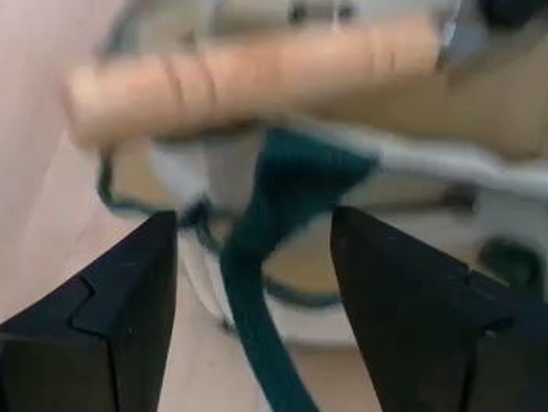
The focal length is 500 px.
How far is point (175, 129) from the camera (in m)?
0.10
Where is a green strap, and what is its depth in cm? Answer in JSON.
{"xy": [308, 172], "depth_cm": 11.1}
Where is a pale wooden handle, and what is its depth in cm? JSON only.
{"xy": [149, 95], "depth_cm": 9.1}
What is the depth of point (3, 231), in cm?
27.6
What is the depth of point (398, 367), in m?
0.08
